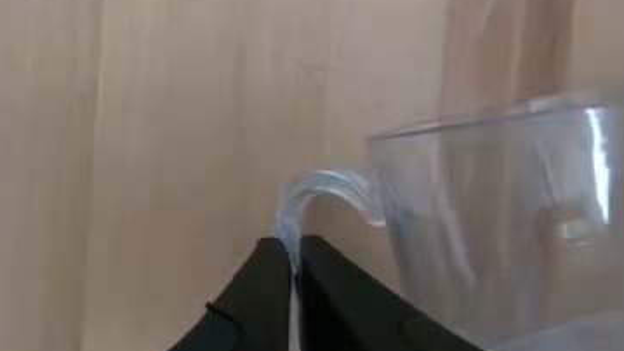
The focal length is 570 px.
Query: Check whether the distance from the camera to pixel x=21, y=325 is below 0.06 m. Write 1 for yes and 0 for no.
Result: 0
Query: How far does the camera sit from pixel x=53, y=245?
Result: 0.101 m
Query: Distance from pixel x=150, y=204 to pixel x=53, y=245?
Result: 0.021 m
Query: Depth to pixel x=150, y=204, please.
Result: 0.101 m
